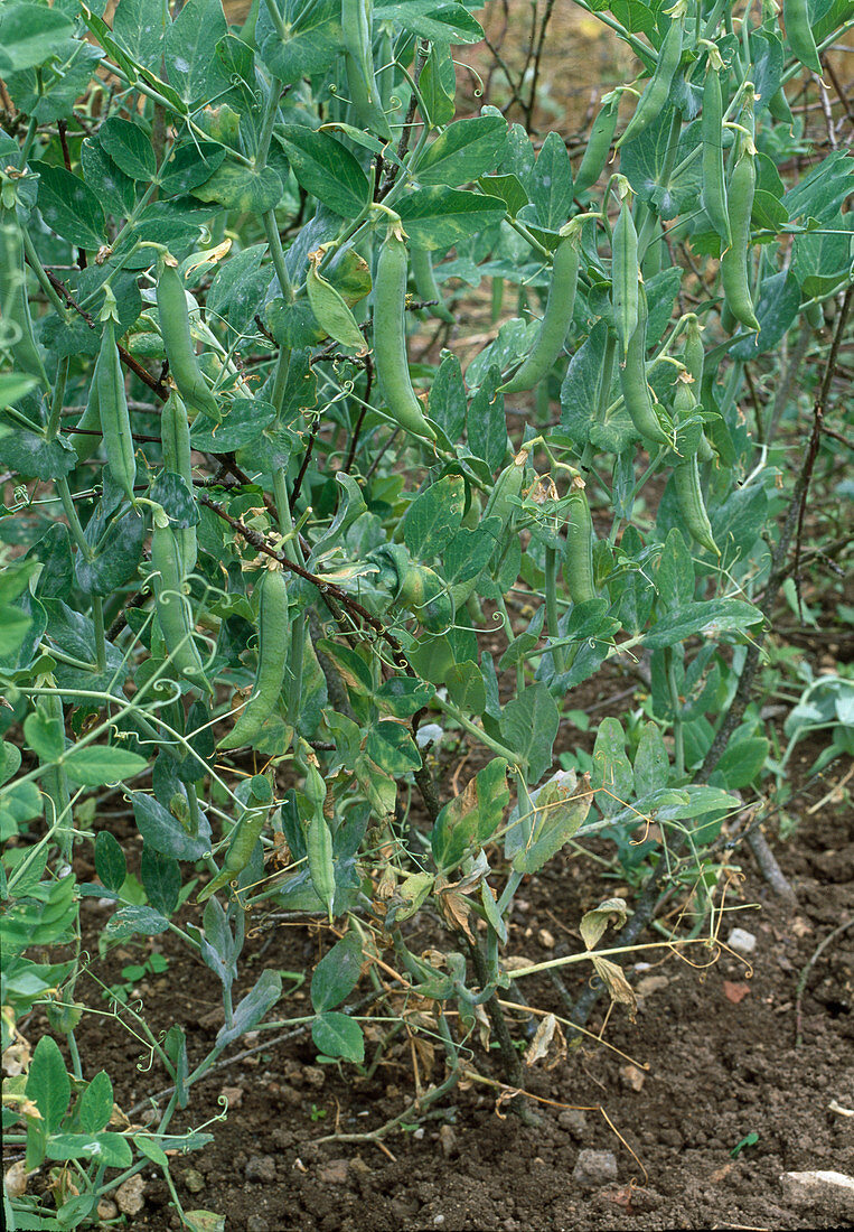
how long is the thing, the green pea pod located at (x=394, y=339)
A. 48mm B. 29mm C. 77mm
C
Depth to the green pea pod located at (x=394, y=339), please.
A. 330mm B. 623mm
B
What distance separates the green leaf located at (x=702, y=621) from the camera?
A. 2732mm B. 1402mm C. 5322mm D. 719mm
D
